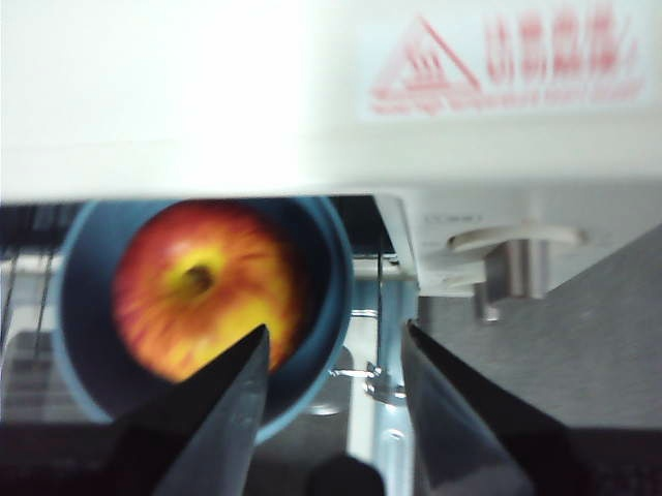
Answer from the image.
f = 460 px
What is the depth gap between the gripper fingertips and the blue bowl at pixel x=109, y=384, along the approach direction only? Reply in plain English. In the pointing direction, the distance still to close between the jaws and the blue bowl at pixel x=109, y=384 is 30 millimetres.
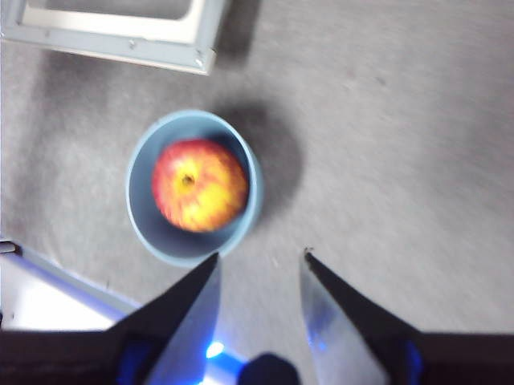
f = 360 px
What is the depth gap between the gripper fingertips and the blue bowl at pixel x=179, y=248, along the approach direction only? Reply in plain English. In the pointing direction, the distance still to close between the jaws and the blue bowl at pixel x=179, y=248 is 152 millimetres.
